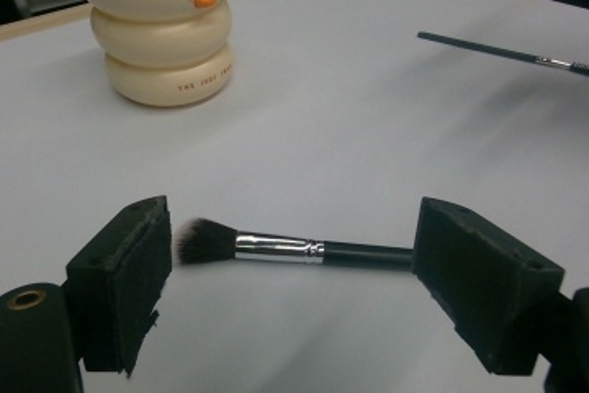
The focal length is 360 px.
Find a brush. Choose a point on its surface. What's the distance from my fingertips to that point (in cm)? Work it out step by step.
Where the fingertips would meet: at (292, 220), depth ~ 11.4 cm
Brush: at (210, 243), depth ~ 18.8 cm
Forward = object depth - fingertip depth = 18.8 - 11.4 = 7.4 cm
Right of the fingertips ~ -3.7 cm
Down from the fingertips ~ 1.7 cm
Total distance = sqrt(forward**2 + right**2 + down**2) = sqrt(7.4**2 + (-3.7)**2 + 1.7**2) = 8.4 cm
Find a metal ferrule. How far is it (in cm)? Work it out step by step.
Pixel: (257, 246)
Opposite edges: (235, 244), (323, 251)
Span in the image = sqrt((323 - 235)**2 + (251 - 244)**2) = 88 px
True span ~ 4.7 cm
Depth = focal length * true span / span in the image = 360 * 4.7 / 88 = 19.2 cm
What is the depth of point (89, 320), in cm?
6.7
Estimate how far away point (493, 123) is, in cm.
28.2
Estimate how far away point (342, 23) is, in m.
0.391
